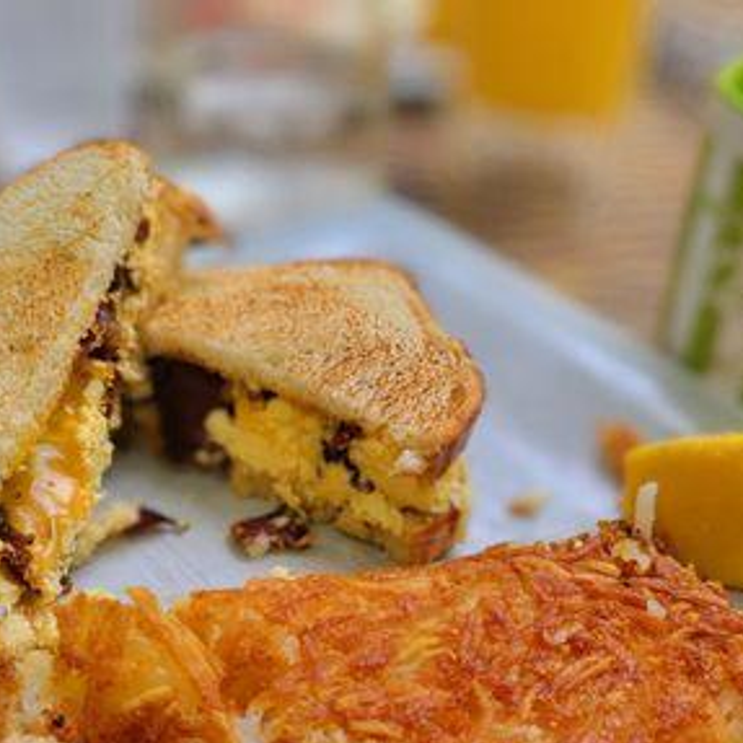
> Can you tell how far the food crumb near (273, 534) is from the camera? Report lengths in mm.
In camera coordinates, the food crumb near (273, 534) has a depth of 400 mm.
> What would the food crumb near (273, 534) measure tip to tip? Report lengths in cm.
The longest side of the food crumb near (273, 534) is approximately 1.8 cm.
